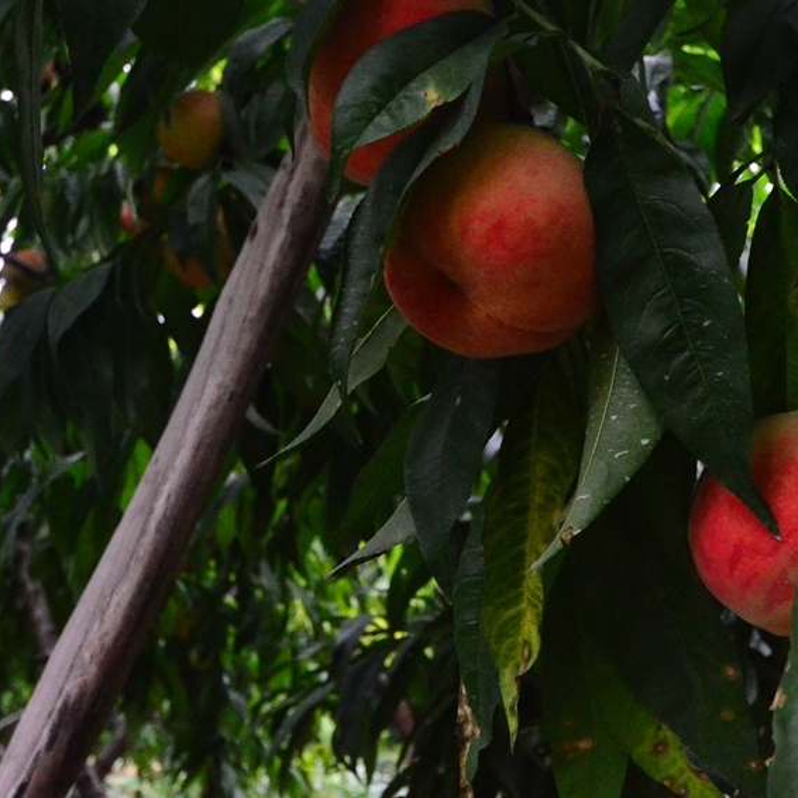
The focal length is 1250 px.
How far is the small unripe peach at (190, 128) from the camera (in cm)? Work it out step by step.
Edge pixels: (193, 88), (193, 169)
True size ~ 7.3 cm
Apparent size = 169 - 88 = 81 px
Depth = focal length * true size / apparent size = 1250 * 7.3 / 81 = 112.7 cm
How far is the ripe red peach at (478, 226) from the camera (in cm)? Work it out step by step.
Edge pixels: (495, 123), (493, 359)
True size ~ 8.2 cm
Apparent size = sqrt((495 - 493)**2 + (359 - 123)**2) = 236 px
Depth = focal length * true size / apparent size = 1250 * 8.2 / 236 = 43.4 cm
